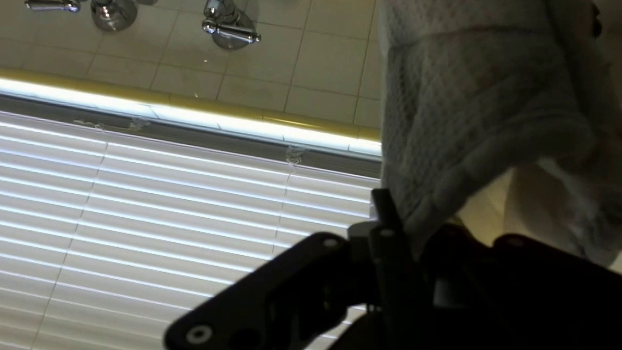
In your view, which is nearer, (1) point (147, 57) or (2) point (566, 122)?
(2) point (566, 122)

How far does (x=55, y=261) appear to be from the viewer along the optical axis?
558 mm

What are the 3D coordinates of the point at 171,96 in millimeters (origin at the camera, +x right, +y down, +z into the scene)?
(-214, -120, 618)

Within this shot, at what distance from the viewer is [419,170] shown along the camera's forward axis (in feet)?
0.446

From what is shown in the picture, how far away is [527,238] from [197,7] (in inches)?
27.53

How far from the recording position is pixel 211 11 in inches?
22.42

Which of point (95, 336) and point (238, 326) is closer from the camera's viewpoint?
point (238, 326)

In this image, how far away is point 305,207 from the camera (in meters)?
0.576

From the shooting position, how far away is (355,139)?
597 mm

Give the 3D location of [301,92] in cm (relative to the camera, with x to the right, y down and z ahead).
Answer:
(-1.5, -13.2, 63.5)

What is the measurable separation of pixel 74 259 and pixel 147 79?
292mm

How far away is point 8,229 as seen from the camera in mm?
572

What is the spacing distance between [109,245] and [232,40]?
361 mm

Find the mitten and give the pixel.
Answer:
(475, 74)

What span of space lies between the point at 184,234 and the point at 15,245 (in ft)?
0.765

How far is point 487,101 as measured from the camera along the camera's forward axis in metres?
0.123

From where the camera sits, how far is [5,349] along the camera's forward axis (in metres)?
0.526

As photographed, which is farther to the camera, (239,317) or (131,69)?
(131,69)
